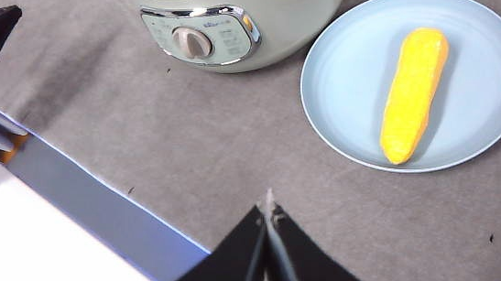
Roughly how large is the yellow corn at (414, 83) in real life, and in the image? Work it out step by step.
True size: about 12.8 cm
Edge pixels: (392, 161), (431, 29)
Size in pixels = sqrt((431 - 392)^2 + (161 - 29)^2) = 138 px
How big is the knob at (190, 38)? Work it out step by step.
True size: about 3.5 cm
Edge pixels: (182, 26), (203, 57)
Size in pixels = sqrt((203 - 182)^2 + (57 - 26)^2) = 37 px
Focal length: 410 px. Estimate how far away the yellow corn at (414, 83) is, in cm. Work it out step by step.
Distance = focal length * true size / size in pixels = 410 * 12.8 / 138 = 38.0 cm
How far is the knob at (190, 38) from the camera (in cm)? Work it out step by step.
Distance = focal length * true size / size in pixels = 410 * 3.5 / 37 = 38.8 cm
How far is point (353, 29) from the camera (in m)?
0.44
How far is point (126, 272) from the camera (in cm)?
41.6
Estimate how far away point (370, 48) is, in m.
0.43
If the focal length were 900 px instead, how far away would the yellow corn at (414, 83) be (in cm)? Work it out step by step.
Distance = focal length * true size / size in pixels = 900 * 12.8 / 138 = 83.5 cm
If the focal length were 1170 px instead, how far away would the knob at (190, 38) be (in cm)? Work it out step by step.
Distance = focal length * true size / size in pixels = 1170 * 3.5 / 37 = 110.7 cm
